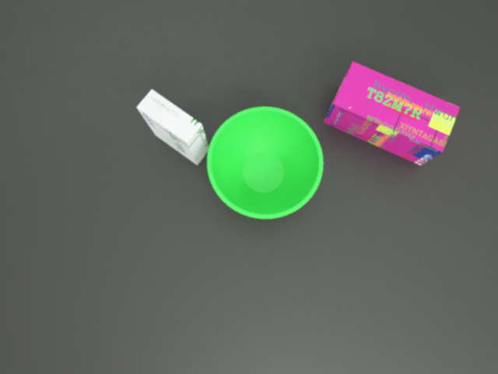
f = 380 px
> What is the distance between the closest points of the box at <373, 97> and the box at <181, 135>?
Roughly 4.9 in.
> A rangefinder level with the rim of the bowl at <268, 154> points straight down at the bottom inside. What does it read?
Roughly 1.6 in.
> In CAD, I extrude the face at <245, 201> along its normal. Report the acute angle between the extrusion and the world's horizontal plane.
Roughly 38°.
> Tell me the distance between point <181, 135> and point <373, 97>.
Roughly 7.3 in.
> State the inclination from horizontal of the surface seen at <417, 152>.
Roughly 90°.
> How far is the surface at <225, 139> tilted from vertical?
Roughly 27°.
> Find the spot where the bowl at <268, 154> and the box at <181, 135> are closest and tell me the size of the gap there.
Roughly 0.3 in.
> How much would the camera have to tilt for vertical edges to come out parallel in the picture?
Roughly 78°.
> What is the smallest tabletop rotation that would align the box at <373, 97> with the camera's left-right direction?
Roughly 26°.
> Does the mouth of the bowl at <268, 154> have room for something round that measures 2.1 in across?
Yes.
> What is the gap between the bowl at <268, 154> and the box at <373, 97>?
Roughly 1.3 in.
